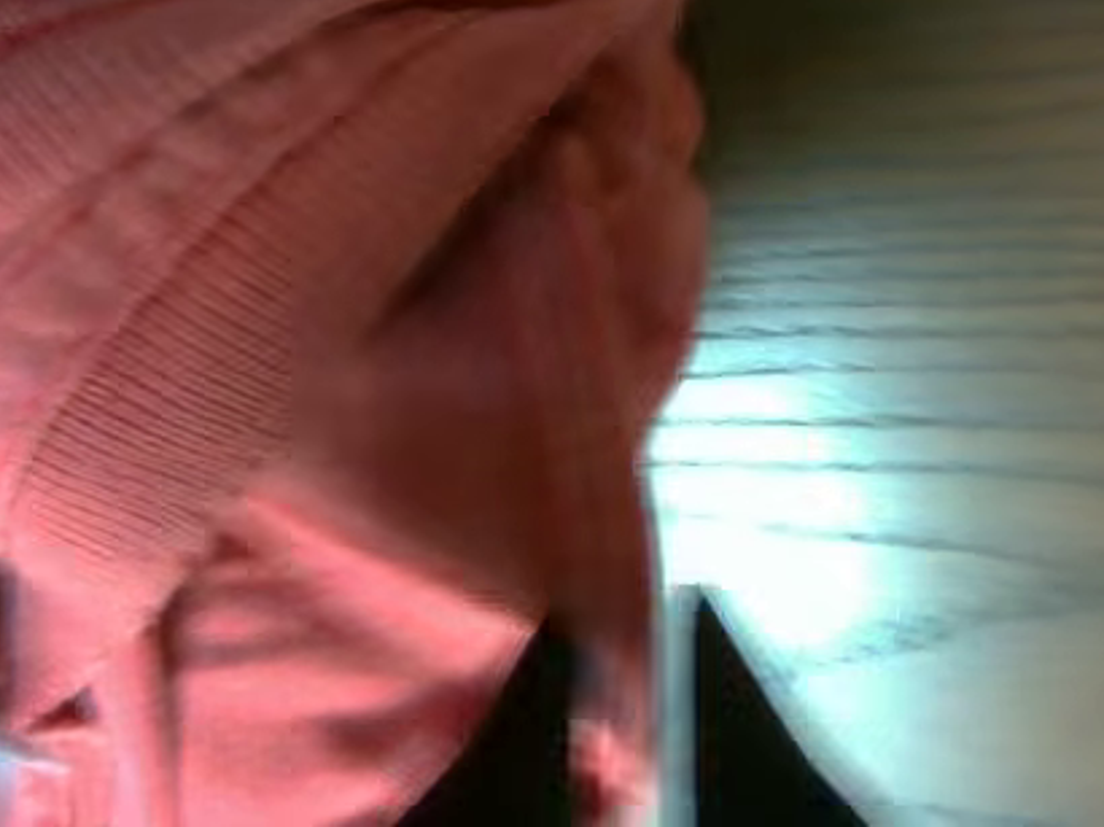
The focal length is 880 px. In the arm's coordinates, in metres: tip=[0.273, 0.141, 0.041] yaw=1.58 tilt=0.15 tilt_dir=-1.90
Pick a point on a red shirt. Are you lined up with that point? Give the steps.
Red shirt: at (179, 319)
Spot straight below the gripper: (627, 650)
Error right in the picture ≈ -0.037 m
Error up in the picture ≈ 0.042 m
Picture right, in the arm's axes = (cos(yaw), sin(yaw)) = (cos(1.58), sin(1.58)) = (-0.009, 1.000)
Picture up, in the arm's axes = (-sin(yaw), cos(yaw)) = (-1.000, -0.009)
Move = error right * picture right + error up * picture up = -0.037 * (-0.009, 1.000) + 0.042 * (-1.000, -0.009) = (-0.042, -0.037) m
New position = tip + move = (0.273, 0.141) + (-0.042, -0.037) = (0.231, 0.104) m
Distance to move = sqrt((-0.042)^2 + (-0.037)^2) = 0.056 m
Lined up (within 0.02 m)? 0.056 >= 0.02, so no
